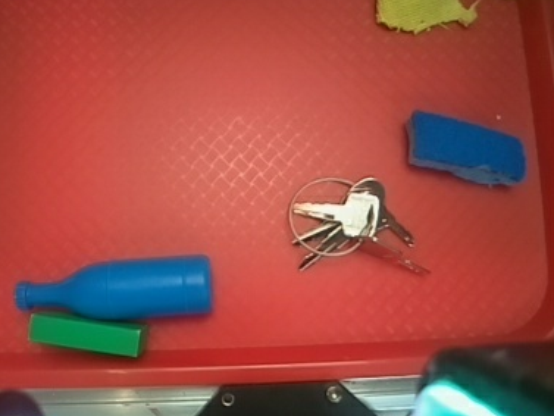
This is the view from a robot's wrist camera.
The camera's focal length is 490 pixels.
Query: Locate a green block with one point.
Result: (87, 335)
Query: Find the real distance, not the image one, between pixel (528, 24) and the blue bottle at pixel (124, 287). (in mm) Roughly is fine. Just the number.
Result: 294
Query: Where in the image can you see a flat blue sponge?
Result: (465, 149)
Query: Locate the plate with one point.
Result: plate not found
